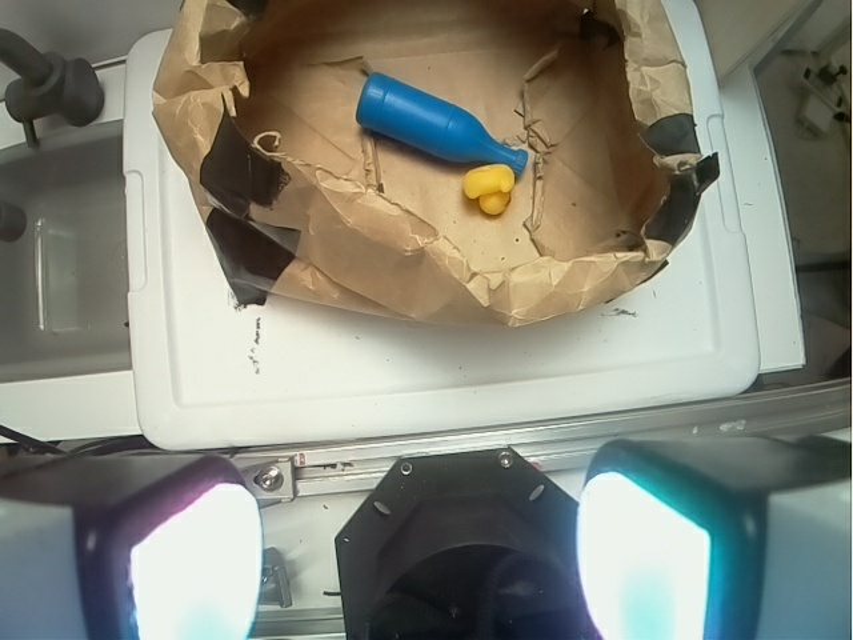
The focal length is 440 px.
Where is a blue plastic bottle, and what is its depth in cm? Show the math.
Location: (432, 124)
Endpoints: (360, 96), (524, 166)
Size in pixels = sqrt((524 - 360)**2 + (166 - 96)**2) = 178 px
Real size ~ 11.2 cm
Depth = focal length * real size / size in pixels = 440 * 11.2 / 178 = 27.7 cm
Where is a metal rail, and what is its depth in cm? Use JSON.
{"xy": [560, 446], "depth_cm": 27.8}
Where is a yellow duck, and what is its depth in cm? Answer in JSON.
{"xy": [488, 187], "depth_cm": 27.1}
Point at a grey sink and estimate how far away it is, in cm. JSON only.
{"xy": [61, 254], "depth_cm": 29.4}
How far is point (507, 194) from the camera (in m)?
0.277
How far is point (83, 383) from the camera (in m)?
0.286
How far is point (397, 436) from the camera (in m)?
0.278
